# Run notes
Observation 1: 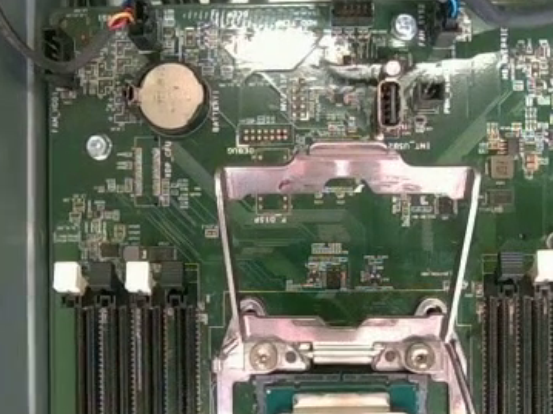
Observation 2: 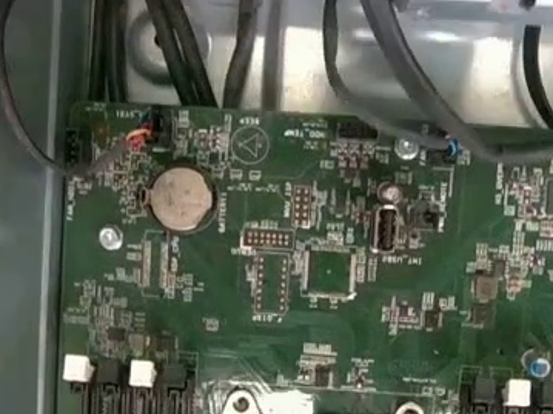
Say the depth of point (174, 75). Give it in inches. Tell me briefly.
The camera is 8.4 in from point (174, 75).
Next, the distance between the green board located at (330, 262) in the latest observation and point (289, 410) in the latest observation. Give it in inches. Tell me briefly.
I get 2.0 in.
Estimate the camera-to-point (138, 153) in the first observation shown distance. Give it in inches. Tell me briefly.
Approximately 7.6 in.
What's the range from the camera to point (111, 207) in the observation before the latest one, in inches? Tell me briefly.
That's 7.6 in.
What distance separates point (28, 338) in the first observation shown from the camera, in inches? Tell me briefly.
7.2 in or so.
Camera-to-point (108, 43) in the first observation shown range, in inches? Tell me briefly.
Estimated at 7.7 in.
